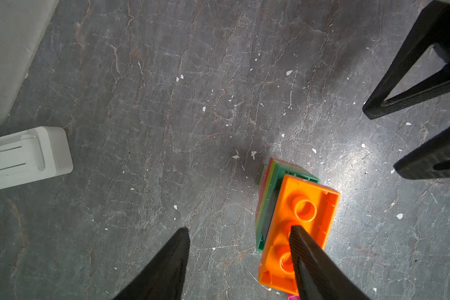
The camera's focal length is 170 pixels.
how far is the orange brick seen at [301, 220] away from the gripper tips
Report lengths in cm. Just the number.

3.7

